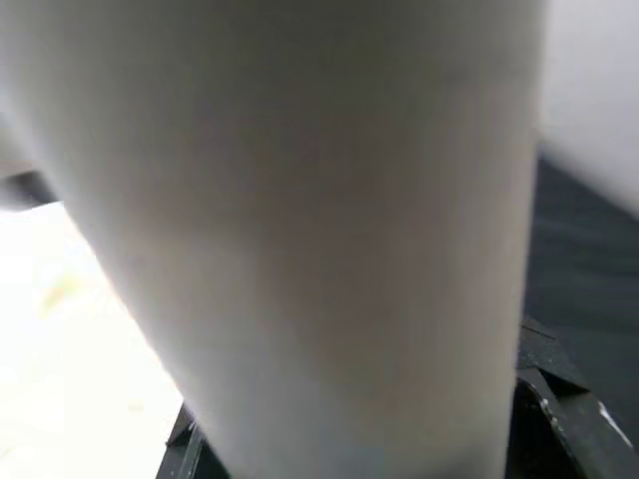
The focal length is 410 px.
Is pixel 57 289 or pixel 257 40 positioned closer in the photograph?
pixel 257 40

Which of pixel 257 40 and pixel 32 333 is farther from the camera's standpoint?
pixel 32 333

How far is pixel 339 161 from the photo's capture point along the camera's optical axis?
4.5 centimetres

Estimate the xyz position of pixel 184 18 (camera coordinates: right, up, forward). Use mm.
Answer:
(-13, 21, 39)

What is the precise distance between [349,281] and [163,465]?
0.148 ft

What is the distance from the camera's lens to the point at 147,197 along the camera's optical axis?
48 mm

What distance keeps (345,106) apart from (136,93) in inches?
0.87

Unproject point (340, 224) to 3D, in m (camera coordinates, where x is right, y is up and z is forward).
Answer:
(0.003, 0.001, 0.048)

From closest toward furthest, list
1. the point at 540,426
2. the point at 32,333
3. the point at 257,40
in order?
the point at 257,40
the point at 540,426
the point at 32,333

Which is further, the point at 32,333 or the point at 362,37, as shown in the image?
the point at 32,333

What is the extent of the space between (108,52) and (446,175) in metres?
0.039

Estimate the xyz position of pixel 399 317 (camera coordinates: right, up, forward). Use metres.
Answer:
(0.011, -0.011, 0.054)

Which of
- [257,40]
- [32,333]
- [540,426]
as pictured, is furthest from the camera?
[32,333]

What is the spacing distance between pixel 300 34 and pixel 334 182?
0.051 feet

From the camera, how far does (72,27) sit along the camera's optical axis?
4.0 centimetres

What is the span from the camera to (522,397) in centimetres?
6.5

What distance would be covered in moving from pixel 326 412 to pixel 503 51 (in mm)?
53

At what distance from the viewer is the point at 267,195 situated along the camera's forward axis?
0.046 m

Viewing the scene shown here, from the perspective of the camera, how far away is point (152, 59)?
0.041 meters

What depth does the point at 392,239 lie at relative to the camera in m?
0.049

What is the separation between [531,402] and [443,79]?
5.1 cm

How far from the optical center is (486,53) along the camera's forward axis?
0.151 feet

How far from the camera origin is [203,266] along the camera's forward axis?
50 millimetres
